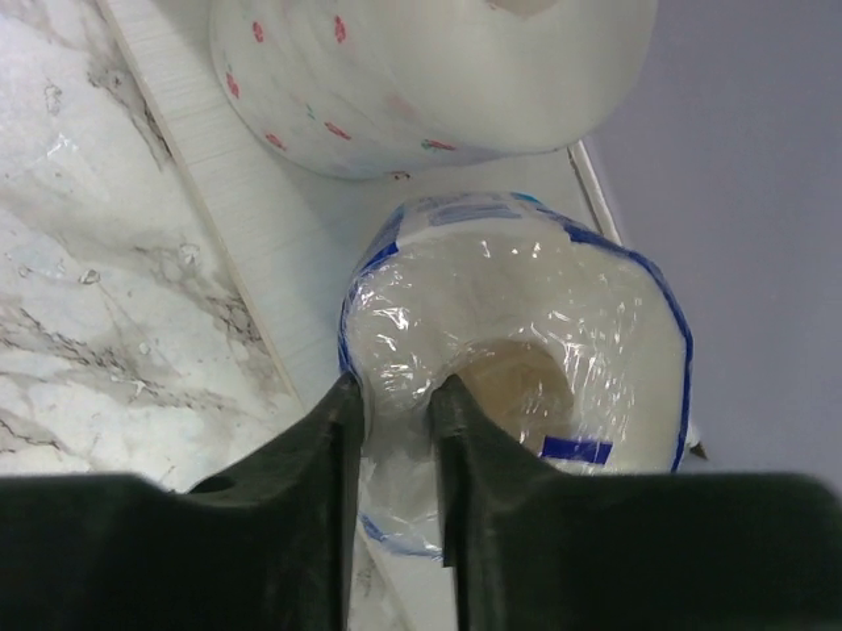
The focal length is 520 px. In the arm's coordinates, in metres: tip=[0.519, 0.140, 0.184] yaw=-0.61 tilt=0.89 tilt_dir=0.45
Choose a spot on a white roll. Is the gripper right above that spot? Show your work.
White roll: at (361, 88)
Where the gripper would land: (399, 381)
Error right in the image ~ -0.011 m
Error up in the image ~ 0.079 m
Image right, in the arm's axes = (cos(yaw), sin(yaw)) = (cos(-0.61), sin(-0.61)) = (0.820, -0.573)
Image up, in the arm's axes = (-sin(yaw), cos(yaw)) = (0.573, 0.820)
Move = error right * image right + error up * image up = -0.011 * (0.820, -0.573) + 0.079 * (0.573, 0.820) = (0.036, 0.071) m
Goal = tip + move = (0.519, 0.140) + (0.036, 0.071) = (0.555, 0.211) m
Length of the move = sqrt(0.036**2 + 0.071**2) = 0.080 m
Lined up (within 0.02 m)? 0.080 >= 0.02, so no
